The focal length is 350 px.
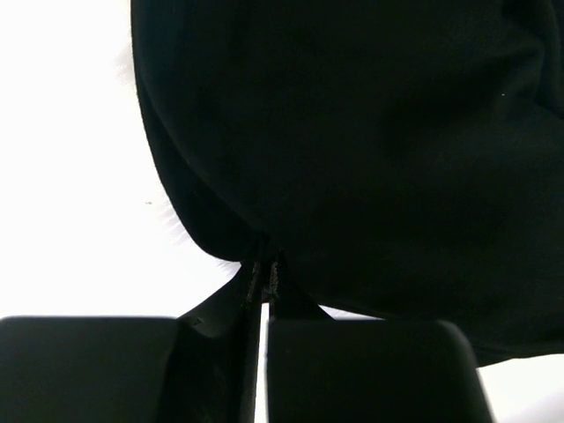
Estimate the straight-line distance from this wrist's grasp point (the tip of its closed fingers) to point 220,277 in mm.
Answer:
48

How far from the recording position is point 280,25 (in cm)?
14.0

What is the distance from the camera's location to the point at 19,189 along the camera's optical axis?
0.148m

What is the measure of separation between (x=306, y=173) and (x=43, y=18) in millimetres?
119

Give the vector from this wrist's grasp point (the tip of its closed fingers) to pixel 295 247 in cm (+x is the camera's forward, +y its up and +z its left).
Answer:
(2.4, 0.0, -1.3)

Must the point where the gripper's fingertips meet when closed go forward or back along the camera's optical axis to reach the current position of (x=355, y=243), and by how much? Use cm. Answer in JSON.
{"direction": "forward", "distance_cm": 2.8}

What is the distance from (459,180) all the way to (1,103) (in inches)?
8.11

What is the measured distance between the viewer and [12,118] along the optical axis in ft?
0.449

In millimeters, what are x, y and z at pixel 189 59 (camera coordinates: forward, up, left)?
(140, 63, 38)

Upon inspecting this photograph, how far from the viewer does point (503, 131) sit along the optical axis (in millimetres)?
169

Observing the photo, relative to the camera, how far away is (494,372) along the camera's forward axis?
0.880 feet

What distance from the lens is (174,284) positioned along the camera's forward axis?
7.15 inches

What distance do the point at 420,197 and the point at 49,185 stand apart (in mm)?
174

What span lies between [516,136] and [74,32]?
203 mm

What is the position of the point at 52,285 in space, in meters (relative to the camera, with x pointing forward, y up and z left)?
(0.169, -0.035, 0.113)

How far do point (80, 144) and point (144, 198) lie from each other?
0.034 metres

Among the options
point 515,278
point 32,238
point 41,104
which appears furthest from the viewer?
point 515,278

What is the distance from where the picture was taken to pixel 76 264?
167 mm

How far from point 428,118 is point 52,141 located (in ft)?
0.550

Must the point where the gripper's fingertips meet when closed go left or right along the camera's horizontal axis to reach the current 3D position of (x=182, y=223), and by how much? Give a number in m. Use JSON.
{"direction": "left", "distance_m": 0.042}

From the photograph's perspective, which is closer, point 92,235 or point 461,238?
point 92,235

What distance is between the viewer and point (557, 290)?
212mm

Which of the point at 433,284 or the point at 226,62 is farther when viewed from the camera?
the point at 433,284

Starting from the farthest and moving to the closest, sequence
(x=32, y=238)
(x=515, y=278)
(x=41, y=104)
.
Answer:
(x=515, y=278) > (x=32, y=238) > (x=41, y=104)

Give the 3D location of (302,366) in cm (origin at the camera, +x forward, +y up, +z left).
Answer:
(3.1, -1.4, -0.2)

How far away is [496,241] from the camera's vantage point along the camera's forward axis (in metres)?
0.193
